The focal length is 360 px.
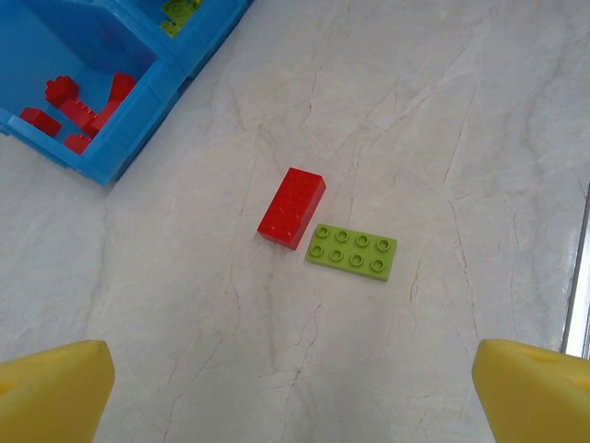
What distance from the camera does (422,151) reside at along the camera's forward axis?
305 mm

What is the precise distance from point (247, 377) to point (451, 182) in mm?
218

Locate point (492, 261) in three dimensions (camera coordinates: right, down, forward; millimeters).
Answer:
(143, 27, 253)

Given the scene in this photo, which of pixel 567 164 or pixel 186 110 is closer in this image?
pixel 567 164

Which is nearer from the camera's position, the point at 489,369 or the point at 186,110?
the point at 489,369

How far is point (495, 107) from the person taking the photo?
0.303m

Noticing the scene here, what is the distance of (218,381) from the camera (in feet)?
0.901

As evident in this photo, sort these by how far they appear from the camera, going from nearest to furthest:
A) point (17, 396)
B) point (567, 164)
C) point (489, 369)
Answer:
point (17, 396) < point (489, 369) < point (567, 164)

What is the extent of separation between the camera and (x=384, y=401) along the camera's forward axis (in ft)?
0.778

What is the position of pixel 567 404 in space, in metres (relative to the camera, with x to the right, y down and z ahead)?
(0.049, 0.032, 0.064)

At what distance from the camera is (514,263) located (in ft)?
0.816

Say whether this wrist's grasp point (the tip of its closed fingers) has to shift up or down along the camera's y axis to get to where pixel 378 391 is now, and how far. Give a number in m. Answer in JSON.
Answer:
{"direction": "down", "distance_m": 0.078}

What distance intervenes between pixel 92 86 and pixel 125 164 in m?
0.175

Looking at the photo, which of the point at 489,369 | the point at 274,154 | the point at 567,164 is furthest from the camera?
the point at 274,154

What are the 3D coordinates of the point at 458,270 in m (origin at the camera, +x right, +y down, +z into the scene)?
(0.121, 0.034, 0.257)

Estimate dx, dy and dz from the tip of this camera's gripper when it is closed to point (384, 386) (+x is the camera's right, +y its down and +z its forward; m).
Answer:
(0.063, 0.074, 0.148)

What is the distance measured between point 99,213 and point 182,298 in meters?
0.154

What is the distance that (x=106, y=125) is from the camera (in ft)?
1.168

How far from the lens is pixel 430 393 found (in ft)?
0.759

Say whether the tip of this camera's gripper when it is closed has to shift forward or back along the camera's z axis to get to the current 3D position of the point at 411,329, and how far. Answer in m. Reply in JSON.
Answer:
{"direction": "forward", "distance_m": 0.157}

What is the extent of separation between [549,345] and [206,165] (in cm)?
31.7

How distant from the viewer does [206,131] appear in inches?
15.38

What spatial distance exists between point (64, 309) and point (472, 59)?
0.451 meters

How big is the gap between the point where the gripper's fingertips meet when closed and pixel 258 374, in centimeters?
19.3

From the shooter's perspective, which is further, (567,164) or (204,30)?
(204,30)

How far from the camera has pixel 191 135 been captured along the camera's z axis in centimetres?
39.5

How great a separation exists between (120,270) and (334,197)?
0.215 metres
